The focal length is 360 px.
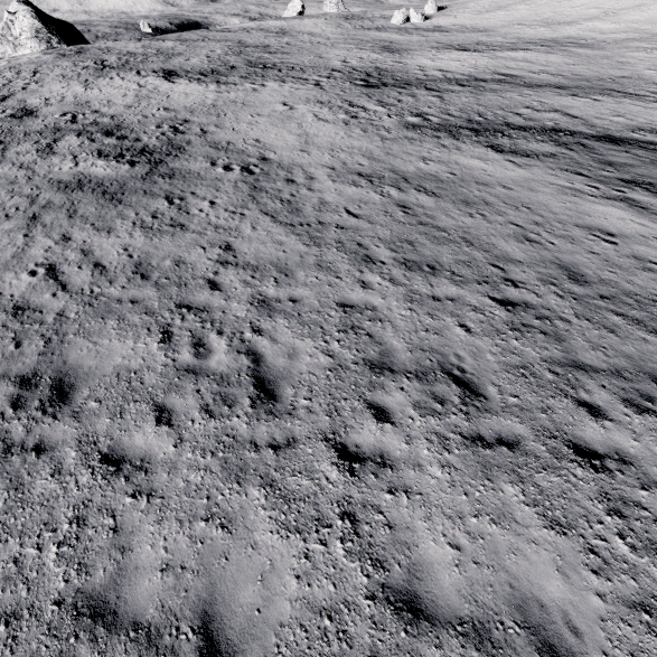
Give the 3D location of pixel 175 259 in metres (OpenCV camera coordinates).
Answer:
(-4.60, -2.08, 10.92)

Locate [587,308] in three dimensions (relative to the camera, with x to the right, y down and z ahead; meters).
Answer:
(6.59, -0.51, 8.94)

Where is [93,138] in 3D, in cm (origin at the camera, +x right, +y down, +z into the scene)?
(-1282, -1040, 1998)

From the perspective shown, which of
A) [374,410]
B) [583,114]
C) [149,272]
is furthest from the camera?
[583,114]

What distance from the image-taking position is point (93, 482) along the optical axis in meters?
5.98

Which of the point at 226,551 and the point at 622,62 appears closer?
the point at 226,551

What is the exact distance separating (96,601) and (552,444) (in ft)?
24.1

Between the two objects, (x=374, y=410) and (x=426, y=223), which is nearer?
(x=374, y=410)

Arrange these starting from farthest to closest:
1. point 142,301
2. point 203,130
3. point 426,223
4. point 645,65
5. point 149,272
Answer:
point 645,65, point 203,130, point 426,223, point 149,272, point 142,301

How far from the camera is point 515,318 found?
28.6 ft

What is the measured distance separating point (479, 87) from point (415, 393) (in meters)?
32.7

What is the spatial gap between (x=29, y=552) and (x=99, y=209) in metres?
11.9

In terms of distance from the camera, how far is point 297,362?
7817mm

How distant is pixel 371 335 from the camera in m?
8.37

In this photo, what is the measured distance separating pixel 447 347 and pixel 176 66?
45.5 m

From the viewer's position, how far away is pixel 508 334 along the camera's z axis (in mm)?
8314

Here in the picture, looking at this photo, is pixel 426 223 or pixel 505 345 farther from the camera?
pixel 426 223

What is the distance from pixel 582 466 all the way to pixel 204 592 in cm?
621

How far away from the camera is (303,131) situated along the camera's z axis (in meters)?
20.6

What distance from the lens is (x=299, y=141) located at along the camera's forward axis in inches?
758

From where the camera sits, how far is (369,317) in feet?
29.0

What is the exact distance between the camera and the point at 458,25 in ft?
205

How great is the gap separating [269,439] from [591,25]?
7464cm
